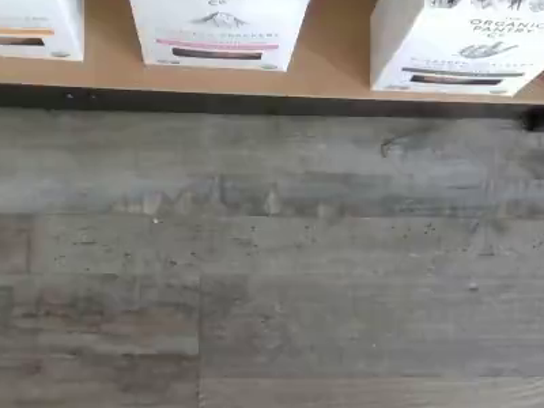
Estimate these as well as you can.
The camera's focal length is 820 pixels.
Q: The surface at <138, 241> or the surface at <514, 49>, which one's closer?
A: the surface at <514, 49>
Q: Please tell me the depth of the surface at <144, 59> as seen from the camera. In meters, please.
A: 0.676 m
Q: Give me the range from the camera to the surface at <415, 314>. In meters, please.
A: 0.740 m
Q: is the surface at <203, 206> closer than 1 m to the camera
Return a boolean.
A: true
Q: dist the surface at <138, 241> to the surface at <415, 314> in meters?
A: 0.259 m
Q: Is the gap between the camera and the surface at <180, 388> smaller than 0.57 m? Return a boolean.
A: false
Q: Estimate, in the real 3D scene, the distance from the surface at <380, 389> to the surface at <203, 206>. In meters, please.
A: 0.228 m
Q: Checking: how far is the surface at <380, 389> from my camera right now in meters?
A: 0.726 m
